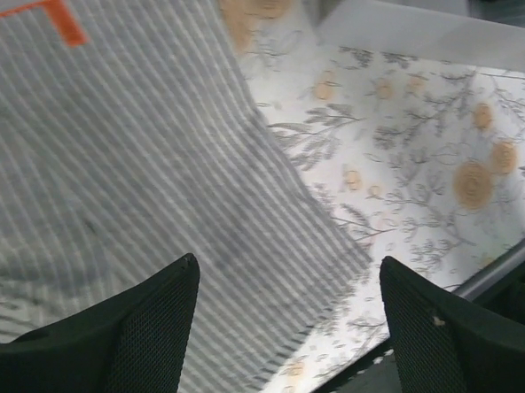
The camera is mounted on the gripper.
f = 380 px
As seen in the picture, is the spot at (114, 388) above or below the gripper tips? below
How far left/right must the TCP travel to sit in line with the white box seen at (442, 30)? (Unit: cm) right by 9.2
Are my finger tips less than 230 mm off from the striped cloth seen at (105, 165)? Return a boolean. true
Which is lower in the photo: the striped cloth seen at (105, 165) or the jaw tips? the jaw tips
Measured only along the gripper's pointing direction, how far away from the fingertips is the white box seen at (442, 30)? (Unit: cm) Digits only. 15.8
